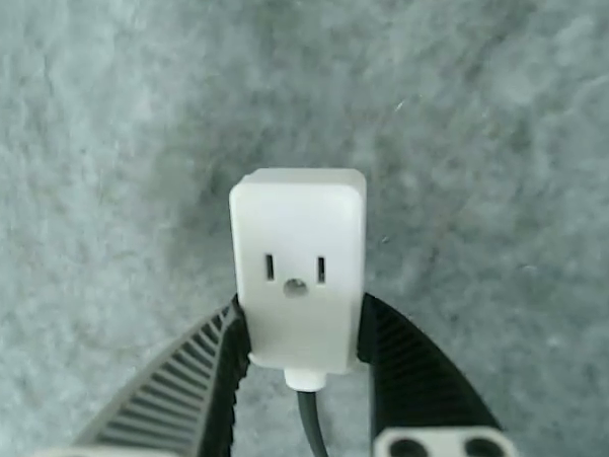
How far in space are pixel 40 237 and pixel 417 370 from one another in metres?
0.17

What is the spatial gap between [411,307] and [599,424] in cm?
6.2

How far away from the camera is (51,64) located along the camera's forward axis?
179mm

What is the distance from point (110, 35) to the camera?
16.7 centimetres

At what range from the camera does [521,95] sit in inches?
4.97

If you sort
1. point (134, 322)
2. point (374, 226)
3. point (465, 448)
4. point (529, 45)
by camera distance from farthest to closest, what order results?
point (134, 322)
point (374, 226)
point (529, 45)
point (465, 448)

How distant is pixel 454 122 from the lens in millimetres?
133

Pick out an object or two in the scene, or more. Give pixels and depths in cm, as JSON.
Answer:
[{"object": "held socket", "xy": [299, 253], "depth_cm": 11.0}]

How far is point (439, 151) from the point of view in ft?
0.45

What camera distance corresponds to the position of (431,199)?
139 millimetres

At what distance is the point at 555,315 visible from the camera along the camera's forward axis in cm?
13.2

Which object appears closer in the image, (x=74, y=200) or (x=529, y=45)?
(x=529, y=45)

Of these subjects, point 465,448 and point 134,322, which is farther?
point 134,322

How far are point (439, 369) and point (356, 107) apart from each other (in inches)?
3.26

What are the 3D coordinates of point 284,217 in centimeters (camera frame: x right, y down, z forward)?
(-0.5, -0.3, 10.8)

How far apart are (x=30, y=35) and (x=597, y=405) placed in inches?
9.27

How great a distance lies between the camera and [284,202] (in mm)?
107

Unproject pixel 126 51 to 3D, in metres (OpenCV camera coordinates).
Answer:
(-0.064, -0.063, 0.166)
